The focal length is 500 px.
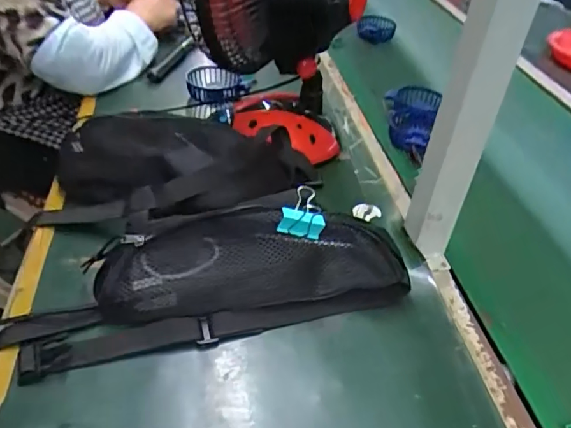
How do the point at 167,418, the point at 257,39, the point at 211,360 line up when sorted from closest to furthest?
1. the point at 167,418
2. the point at 211,360
3. the point at 257,39

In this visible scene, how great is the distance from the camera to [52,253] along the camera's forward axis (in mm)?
527

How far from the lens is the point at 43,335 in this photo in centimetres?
44.5

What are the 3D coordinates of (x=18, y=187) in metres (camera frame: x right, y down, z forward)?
(-0.514, -0.051, 0.989)

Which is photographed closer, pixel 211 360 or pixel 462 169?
pixel 211 360

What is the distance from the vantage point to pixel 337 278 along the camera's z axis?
0.481 metres

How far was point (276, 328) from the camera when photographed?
461 millimetres

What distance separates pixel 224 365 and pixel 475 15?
1.162ft

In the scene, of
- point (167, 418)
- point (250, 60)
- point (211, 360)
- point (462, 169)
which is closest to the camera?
point (167, 418)

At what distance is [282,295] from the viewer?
0.476 meters

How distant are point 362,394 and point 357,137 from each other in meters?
0.401

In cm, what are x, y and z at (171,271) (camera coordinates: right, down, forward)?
(-10.4, 5.2, 46.1)

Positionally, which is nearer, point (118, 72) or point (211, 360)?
point (211, 360)

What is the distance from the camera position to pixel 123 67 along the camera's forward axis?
2.819ft

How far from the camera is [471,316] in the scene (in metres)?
0.492

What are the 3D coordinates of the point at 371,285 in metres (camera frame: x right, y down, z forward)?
(0.084, 0.069, 0.485)

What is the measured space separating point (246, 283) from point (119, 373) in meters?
0.132

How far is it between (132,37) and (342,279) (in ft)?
1.974

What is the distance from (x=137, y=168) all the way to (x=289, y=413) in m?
0.305

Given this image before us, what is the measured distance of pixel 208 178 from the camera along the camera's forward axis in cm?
55.2

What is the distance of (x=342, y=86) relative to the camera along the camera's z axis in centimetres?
85.7

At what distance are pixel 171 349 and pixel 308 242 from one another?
15.5 centimetres

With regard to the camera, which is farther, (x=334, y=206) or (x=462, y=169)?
(x=334, y=206)
